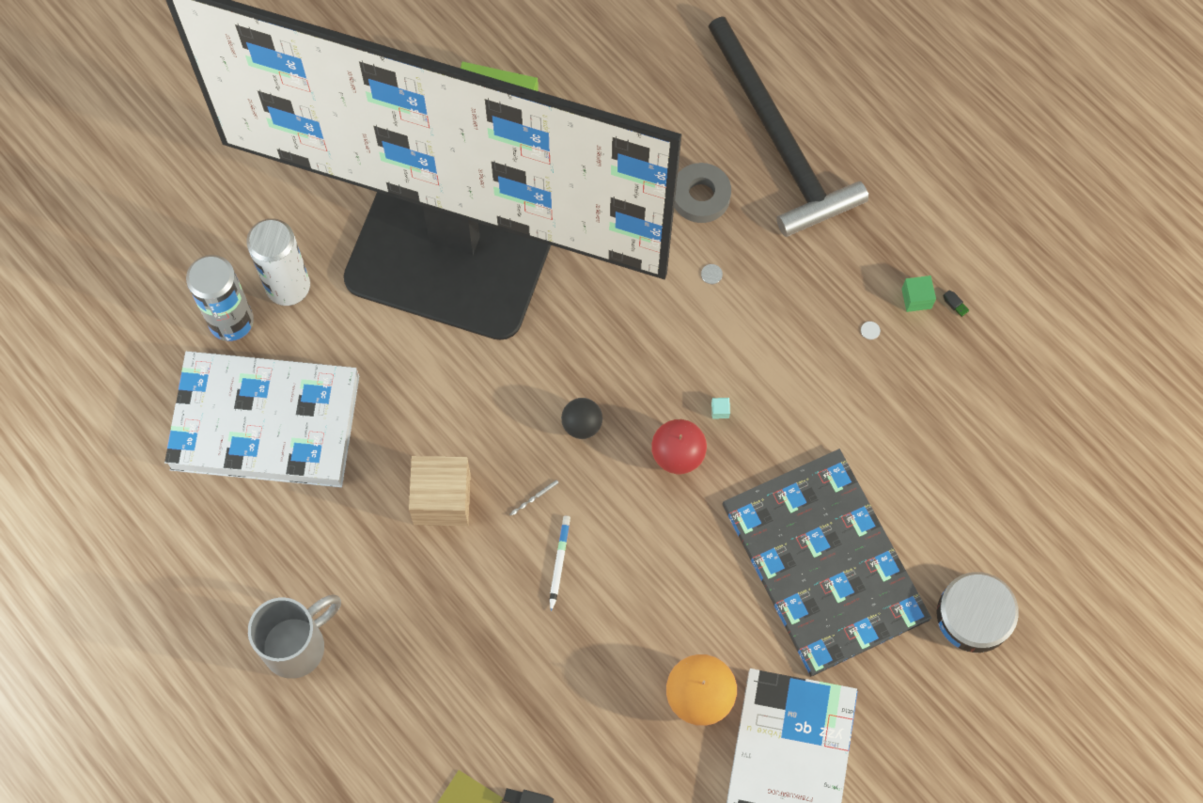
- does the mug at (290, 635) sit further than 5 meters away from the lens
- No.
- What depth would a depth sensor at the camera report for pixel (724, 407) (m)? Roughly is fine.
- 2.1 meters.
- Distance of the cube at (720, 408) from the lens (m)? Roughly is fine.
- 2.1 meters.
- Let me know the depth of pixel (1016, 261). Give it in m. Roughly is fine.
- 2.2 meters.
- Which of the two, pixel (846, 769) or pixel (710, 37), is further from the camera?
- Pixel (710, 37).
- In this picture, how far from the camera is the book at (262, 419) (m)? Roughly is fine.
- 2.1 meters.
- Report the depth value at pixel (9, 189). Give it in m. Roughly is fine.
- 2.2 meters.
- How far does the camera sit from pixel (265, 93) (m)? Roughly is fine.
- 1.9 meters.
